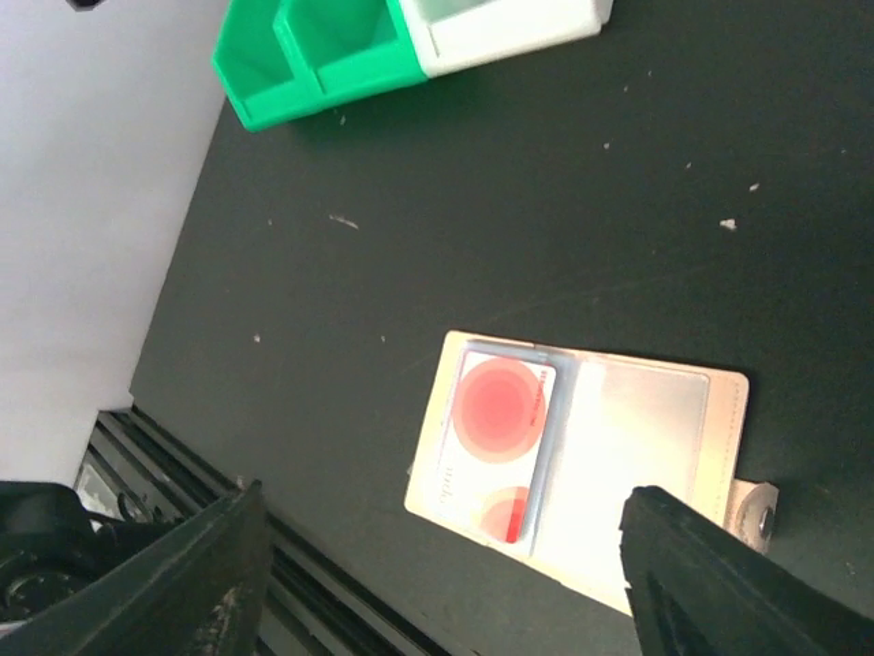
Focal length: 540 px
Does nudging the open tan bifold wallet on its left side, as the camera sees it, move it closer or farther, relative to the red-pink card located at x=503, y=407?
farther
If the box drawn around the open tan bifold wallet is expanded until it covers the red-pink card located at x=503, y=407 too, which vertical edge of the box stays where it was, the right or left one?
right
